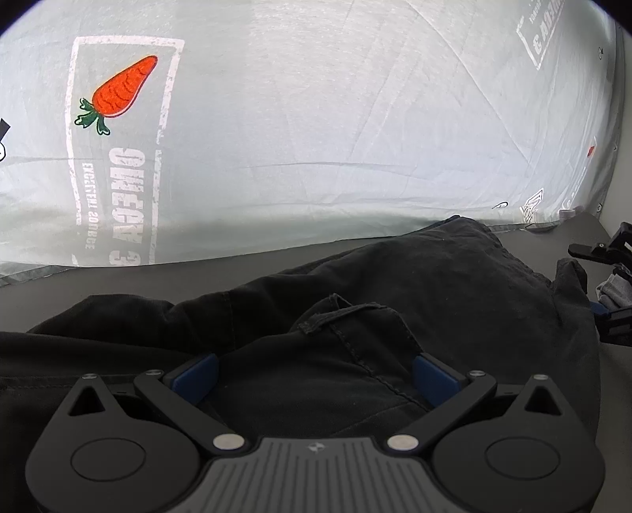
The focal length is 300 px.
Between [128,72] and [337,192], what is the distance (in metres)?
0.189

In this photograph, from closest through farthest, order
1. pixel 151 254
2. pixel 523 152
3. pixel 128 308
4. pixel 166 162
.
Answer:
1. pixel 128 308
2. pixel 166 162
3. pixel 151 254
4. pixel 523 152

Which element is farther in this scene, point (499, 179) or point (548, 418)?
point (499, 179)

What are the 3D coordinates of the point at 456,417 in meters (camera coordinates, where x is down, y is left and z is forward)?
(0.035, -0.038, 0.069)

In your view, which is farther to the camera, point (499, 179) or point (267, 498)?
point (499, 179)

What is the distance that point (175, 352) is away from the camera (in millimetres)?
143

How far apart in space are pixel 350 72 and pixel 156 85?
0.434 feet

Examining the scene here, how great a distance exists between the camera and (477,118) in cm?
22.5

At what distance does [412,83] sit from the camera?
0.185 metres

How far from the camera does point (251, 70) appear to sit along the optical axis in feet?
0.496

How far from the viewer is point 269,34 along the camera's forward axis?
136mm

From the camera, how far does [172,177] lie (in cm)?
18.9

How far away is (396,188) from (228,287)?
17.2cm

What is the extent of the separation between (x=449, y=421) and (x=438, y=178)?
0.848 feet

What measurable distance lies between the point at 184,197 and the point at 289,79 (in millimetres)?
115

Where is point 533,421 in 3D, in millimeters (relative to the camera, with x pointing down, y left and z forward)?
(35, -57, 57)

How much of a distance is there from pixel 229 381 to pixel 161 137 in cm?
16.4

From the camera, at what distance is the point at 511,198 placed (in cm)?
34.0

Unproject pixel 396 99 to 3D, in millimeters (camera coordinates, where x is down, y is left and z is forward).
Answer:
(-146, -62, 192)

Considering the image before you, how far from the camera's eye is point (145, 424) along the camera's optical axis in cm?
6.1

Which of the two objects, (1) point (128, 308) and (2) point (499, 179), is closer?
(1) point (128, 308)

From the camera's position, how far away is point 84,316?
0.412 feet

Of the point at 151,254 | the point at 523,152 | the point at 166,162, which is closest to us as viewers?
the point at 166,162
